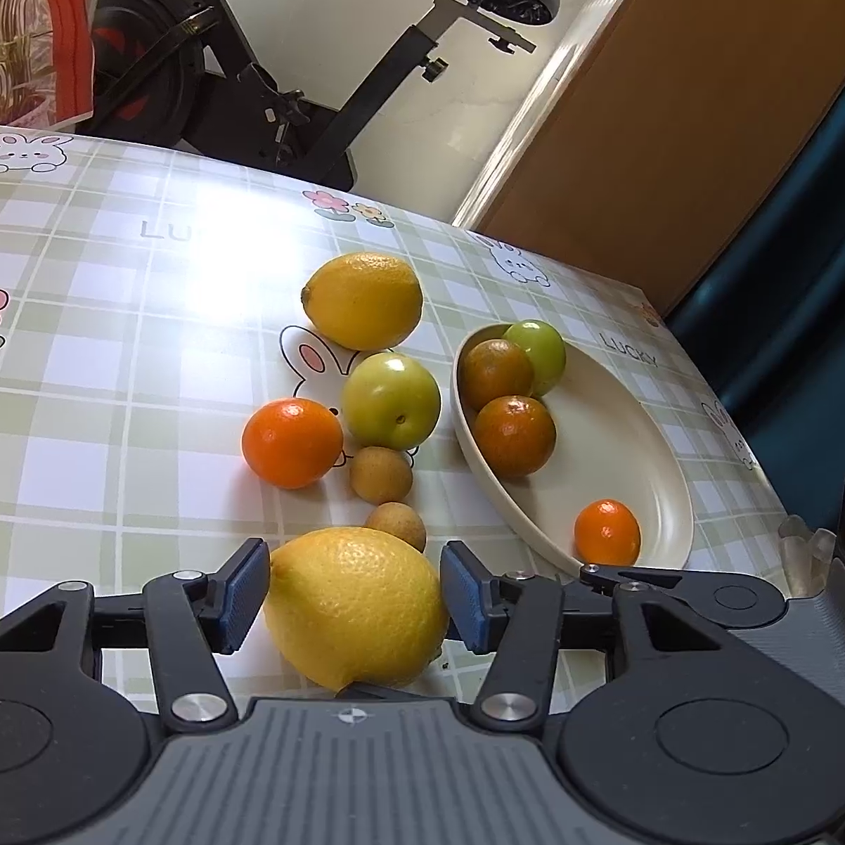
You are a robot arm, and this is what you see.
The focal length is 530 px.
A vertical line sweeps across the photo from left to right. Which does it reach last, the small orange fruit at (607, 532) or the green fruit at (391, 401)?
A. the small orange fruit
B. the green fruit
A
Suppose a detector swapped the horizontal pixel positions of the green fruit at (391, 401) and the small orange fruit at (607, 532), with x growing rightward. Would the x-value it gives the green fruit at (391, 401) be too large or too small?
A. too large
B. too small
A
